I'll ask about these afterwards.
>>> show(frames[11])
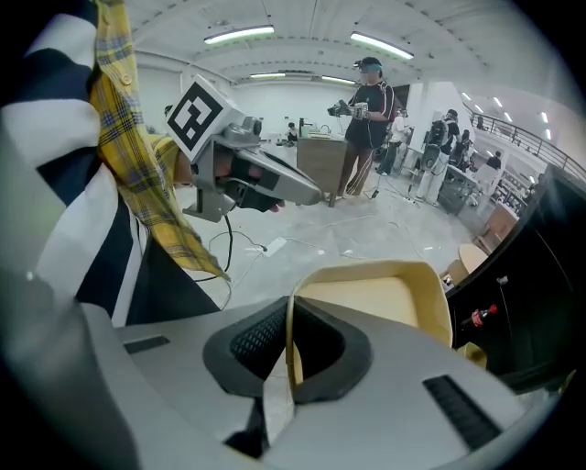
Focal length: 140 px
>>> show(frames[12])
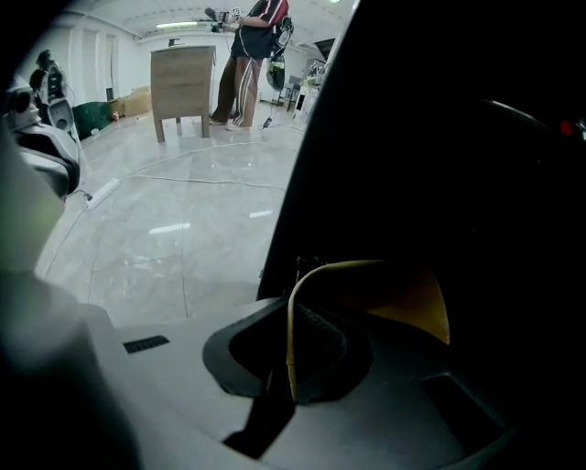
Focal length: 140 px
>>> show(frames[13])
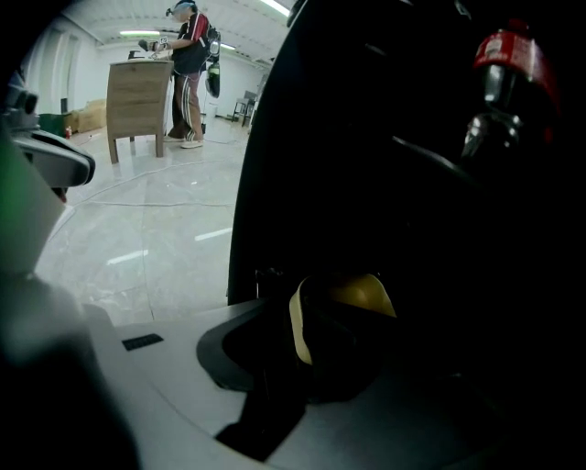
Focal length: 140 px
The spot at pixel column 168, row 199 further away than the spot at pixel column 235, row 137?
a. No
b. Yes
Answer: a.
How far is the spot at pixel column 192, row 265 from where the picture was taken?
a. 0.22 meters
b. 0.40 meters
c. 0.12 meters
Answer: b.
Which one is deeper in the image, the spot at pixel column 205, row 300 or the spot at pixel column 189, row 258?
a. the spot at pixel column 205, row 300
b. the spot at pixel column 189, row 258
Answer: b.
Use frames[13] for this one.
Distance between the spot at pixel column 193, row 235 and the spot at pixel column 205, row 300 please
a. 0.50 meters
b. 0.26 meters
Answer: b.
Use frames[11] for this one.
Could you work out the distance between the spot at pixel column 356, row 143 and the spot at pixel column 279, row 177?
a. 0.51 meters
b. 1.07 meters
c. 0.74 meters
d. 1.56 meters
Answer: d.
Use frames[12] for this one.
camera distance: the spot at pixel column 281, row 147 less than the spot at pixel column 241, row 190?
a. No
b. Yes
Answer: a.
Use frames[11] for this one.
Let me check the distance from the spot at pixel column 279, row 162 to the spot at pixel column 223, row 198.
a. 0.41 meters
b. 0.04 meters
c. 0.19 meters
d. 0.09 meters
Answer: d.
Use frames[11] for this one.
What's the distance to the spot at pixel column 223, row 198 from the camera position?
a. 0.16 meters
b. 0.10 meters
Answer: a.
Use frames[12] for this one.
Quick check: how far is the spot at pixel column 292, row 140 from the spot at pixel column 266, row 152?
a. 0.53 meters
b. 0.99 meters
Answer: a.
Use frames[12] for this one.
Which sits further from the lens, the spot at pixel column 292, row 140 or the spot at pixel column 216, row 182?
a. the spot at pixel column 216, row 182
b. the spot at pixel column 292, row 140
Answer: b.
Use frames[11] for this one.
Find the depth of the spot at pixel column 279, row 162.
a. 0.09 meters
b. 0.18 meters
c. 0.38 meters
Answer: b.
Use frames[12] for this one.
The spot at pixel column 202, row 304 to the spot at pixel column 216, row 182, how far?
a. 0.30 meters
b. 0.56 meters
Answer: b.
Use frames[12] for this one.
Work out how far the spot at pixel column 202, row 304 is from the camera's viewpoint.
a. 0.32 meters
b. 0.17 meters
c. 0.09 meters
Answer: a.
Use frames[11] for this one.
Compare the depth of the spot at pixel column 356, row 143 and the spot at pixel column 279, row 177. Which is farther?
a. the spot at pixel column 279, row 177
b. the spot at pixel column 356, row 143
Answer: b.
